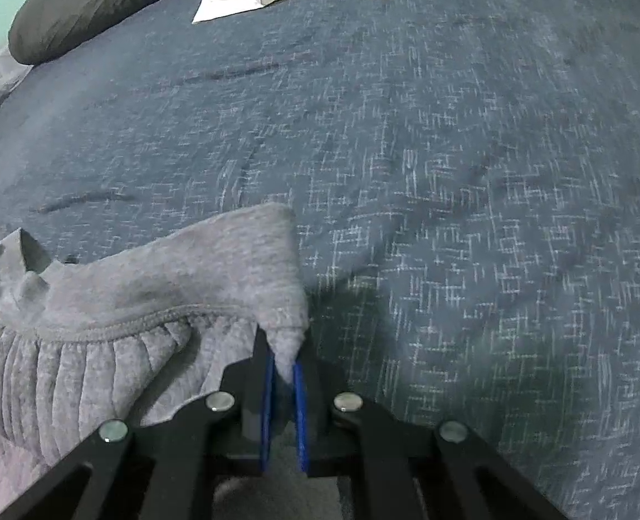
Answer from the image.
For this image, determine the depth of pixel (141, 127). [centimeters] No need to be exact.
32
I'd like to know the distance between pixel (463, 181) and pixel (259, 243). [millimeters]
139
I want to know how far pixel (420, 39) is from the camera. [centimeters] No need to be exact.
29
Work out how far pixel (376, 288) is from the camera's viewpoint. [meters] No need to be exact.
0.18
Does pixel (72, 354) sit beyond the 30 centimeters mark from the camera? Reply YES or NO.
NO
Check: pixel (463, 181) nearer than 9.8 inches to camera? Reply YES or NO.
YES
